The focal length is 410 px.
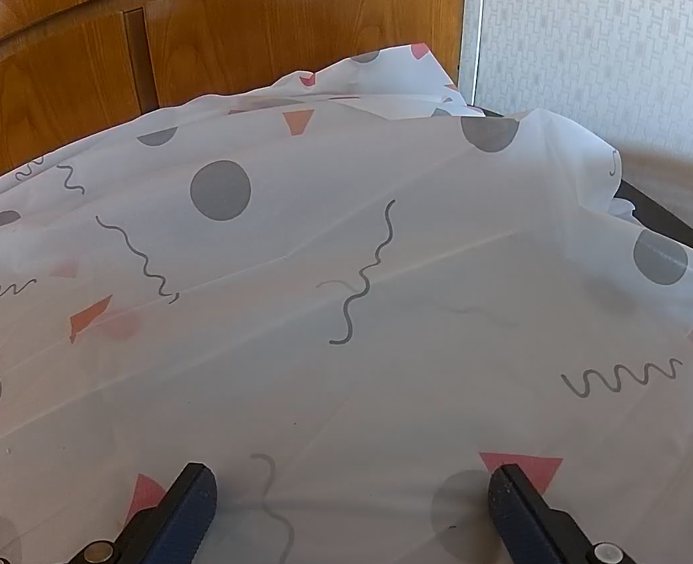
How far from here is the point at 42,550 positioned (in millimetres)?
81

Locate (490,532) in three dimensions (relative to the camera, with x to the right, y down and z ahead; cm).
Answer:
(4.0, 6.7, 9.1)

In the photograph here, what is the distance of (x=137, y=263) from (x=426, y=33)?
438mm

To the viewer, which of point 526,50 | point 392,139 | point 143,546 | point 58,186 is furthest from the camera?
point 526,50

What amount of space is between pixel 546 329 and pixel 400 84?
265mm

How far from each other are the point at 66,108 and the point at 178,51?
0.392 feet

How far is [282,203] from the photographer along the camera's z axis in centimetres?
19.1

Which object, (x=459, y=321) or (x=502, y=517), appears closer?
(x=502, y=517)

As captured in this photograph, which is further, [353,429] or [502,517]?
[353,429]

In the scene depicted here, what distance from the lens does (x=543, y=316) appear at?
0.159 m

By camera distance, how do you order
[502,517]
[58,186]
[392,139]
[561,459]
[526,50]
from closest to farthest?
1. [502,517]
2. [561,459]
3. [392,139]
4. [58,186]
5. [526,50]

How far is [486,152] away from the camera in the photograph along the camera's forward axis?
7.31 inches

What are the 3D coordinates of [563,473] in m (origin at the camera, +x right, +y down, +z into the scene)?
(0.068, 0.056, 0.104)

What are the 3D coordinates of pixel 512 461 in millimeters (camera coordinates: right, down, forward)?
(51, 53, 109)

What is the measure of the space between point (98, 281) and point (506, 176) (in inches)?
8.40

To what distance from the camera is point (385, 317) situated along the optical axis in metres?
0.157

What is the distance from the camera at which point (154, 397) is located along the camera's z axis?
0.425ft

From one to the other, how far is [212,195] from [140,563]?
16.5 cm

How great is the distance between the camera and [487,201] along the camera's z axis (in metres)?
0.191

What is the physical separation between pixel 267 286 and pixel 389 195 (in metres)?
0.071

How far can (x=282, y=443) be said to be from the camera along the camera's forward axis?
0.381ft

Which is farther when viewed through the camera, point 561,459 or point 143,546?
point 561,459

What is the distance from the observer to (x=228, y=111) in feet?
1.169
